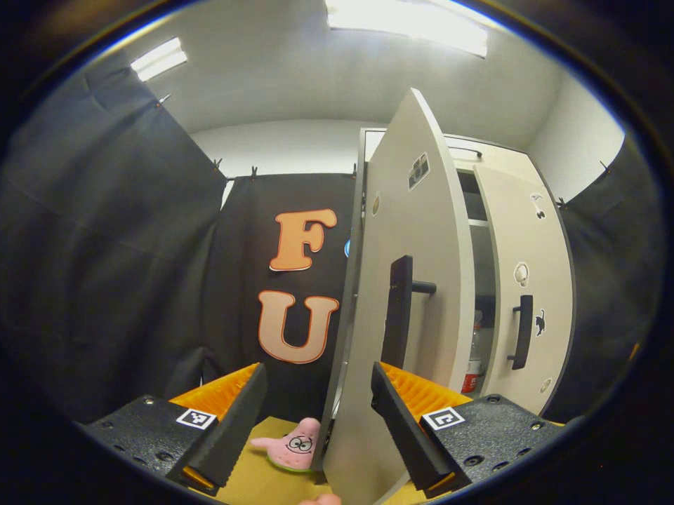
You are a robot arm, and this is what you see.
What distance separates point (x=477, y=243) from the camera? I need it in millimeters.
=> 477 millimetres.
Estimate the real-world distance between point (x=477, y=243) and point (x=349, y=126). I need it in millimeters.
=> 1503 millimetres.
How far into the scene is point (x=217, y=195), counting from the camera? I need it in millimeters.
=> 990 millimetres.
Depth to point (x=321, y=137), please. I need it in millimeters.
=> 1442 millimetres.
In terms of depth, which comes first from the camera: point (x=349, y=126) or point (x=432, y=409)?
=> Point (x=432, y=409).
